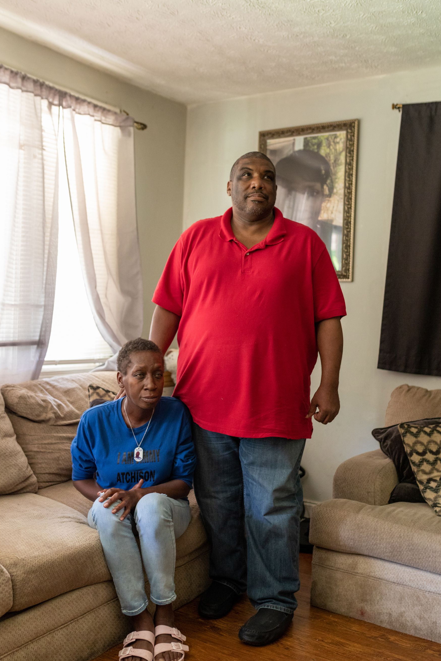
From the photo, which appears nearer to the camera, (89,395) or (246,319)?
(246,319)

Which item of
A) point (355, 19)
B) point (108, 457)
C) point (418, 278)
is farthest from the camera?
point (418, 278)

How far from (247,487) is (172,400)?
1.31ft

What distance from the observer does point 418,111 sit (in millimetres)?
3330

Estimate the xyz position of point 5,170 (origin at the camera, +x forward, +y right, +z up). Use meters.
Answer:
(2.97, -0.99, 0.74)

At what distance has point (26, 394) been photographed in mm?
2650

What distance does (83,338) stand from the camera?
11.4 feet

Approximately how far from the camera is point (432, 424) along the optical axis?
2708 mm

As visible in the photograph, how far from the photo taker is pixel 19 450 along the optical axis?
250 cm

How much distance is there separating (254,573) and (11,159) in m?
2.10

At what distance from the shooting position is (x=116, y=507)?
2026mm

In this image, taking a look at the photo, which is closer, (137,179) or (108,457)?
(108,457)

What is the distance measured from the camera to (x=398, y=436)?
2774mm

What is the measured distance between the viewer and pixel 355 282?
11.8ft

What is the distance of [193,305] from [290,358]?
0.40 meters

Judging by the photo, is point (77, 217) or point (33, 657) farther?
point (77, 217)

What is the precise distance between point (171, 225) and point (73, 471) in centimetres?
226

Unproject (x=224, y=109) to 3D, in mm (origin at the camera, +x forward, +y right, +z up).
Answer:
(4044, 26, 1376)

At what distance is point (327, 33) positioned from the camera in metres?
2.94

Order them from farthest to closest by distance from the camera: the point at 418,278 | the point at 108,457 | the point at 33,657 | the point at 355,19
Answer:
the point at 418,278 → the point at 355,19 → the point at 108,457 → the point at 33,657

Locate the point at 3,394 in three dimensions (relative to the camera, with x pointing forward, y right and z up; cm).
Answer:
(263, -89, -26)

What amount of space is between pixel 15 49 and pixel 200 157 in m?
1.39

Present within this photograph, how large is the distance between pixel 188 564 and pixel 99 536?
1.54 feet
